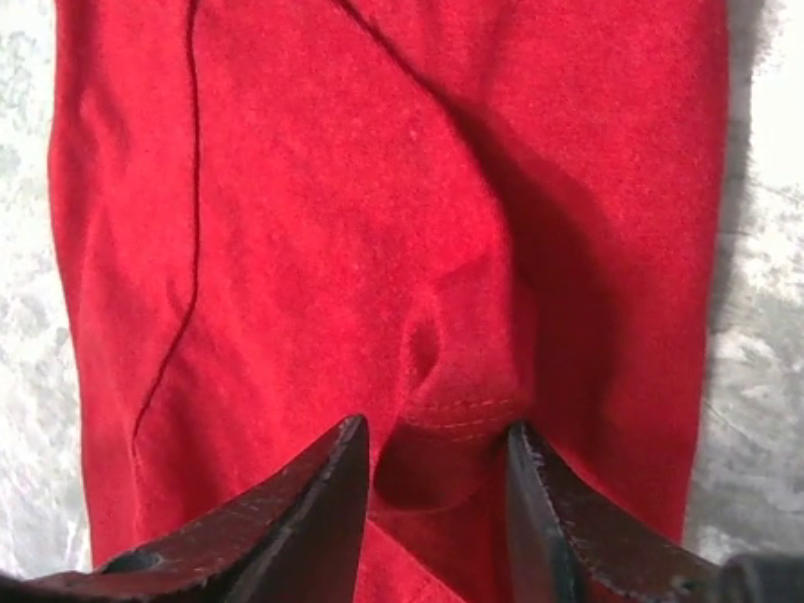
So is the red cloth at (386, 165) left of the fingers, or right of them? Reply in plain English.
Should be left.
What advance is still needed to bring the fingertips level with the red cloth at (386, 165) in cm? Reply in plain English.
Approx. 5.8cm.
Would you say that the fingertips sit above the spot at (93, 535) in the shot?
Yes.
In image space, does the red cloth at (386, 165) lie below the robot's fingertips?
No.
